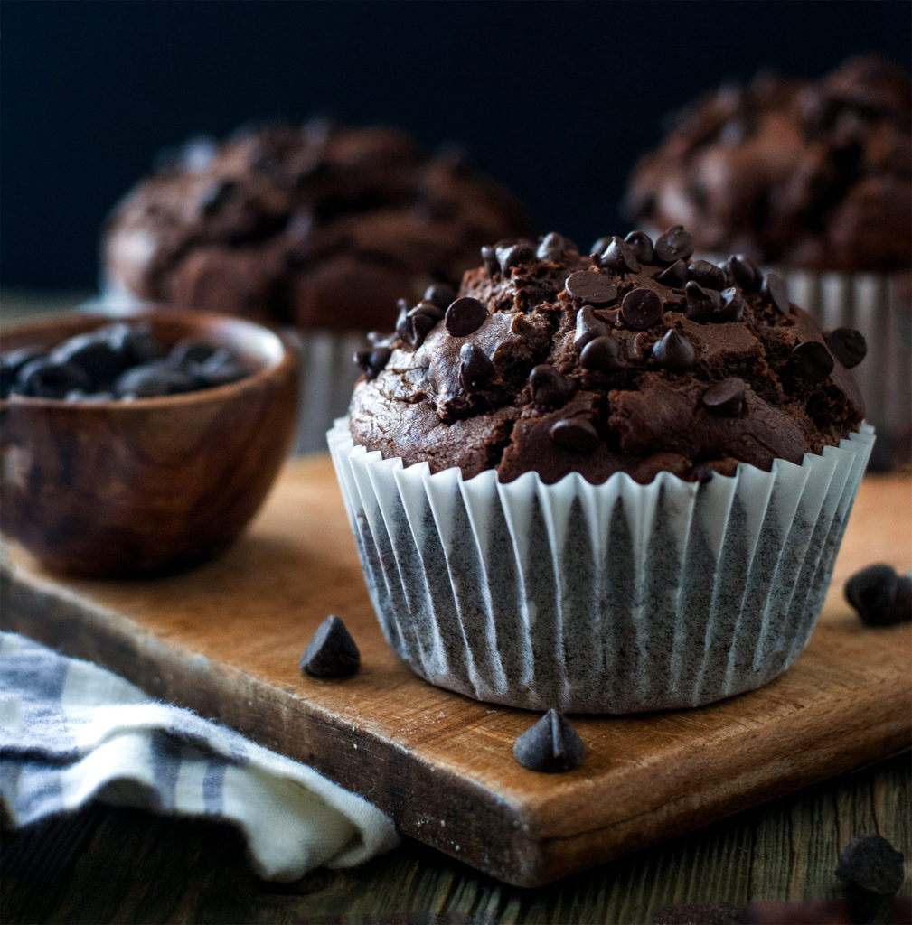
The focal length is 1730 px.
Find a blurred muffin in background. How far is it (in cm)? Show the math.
Position in the image: (305, 238)
Endpoints: (102, 248), (528, 223)
Apparent span = sqrt((528 - 102)^2 + (248 - 223)^2) = 427 px
Physical span ≈ 8.8 cm
Distance from the camera = focal length * physical span / apparent span = 1730 * 8.8 / 427 = 35.7 cm
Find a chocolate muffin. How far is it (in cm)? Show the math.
Position in the image: (603, 474)
Endpoints: (351, 523), (866, 426)
Apparent span = sqrt((866 - 351)^2 + (523 - 426)^2) = 524 px
Physical span ≈ 6.5 cm
Distance from the camera = focal length * physical span / apparent span = 1730 * 6.5 / 524 = 21.5 cm
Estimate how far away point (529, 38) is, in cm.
41.9
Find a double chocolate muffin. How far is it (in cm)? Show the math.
Position in the image: (608, 367)
Endpoints: (360, 381), (860, 359)
Apparent span = sqrt((860 - 360)^2 + (381 - 359)^2) = 500 px
Physical span ≈ 6.2 cm
Distance from the camera = focal length * physical span / apparent span = 1730 * 6.2 / 500 = 21.5 cm
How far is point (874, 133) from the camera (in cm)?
33.3
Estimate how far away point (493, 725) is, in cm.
21.7
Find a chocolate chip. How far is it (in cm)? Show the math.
Position in the image: (154, 381)
Endpoints: (113, 385), (194, 379)
Apparent span = sqrt((194 - 113)^2 + (385 - 379)^2) = 81 px
Physical span ≈ 1.3 cm
Distance from the camera = focal length * physical span / apparent span = 1730 * 1.3 / 81 = 27.8 cm
